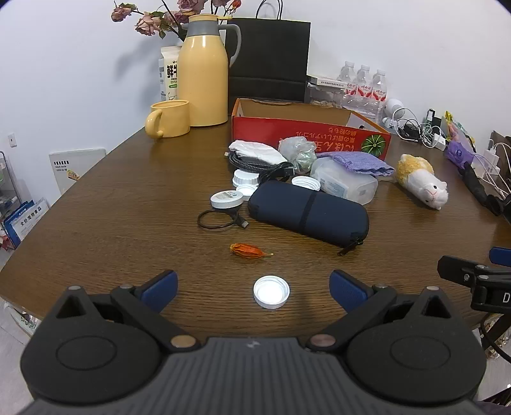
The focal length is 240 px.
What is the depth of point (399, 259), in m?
0.234
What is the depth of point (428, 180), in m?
0.312
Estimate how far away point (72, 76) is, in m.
0.684
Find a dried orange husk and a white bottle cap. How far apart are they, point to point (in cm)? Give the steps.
Dried orange husk: pixel (250, 251), depth ≈ 22.5 cm
White bottle cap: pixel (271, 291), depth ≈ 19.1 cm
Difference across the image ≈ 3.5 cm
Depth difference = 22.5 - 19.1 = 3.4 cm
Straight-line distance = sqrt(difference across the image^2 + depth difference^2) = sqrt(3.5^2 + 3.4^2) = 4.9 cm
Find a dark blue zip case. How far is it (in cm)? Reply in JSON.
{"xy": [308, 215], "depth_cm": 25.2}
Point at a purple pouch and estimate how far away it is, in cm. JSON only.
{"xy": [358, 163], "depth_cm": 31.6}
